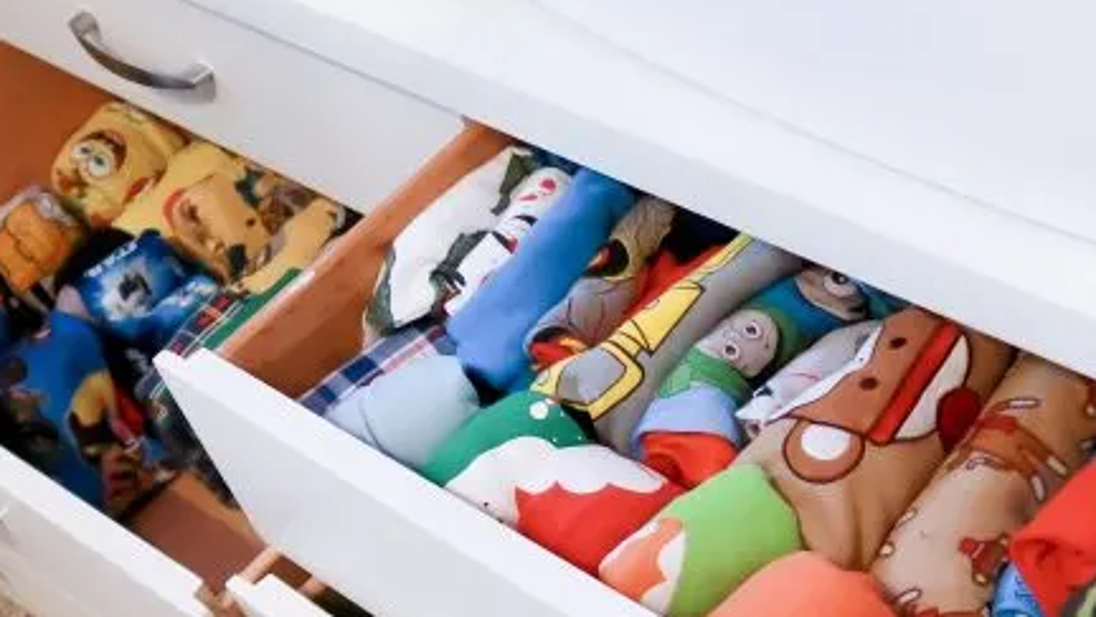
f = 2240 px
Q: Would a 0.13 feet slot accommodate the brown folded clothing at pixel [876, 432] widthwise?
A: no
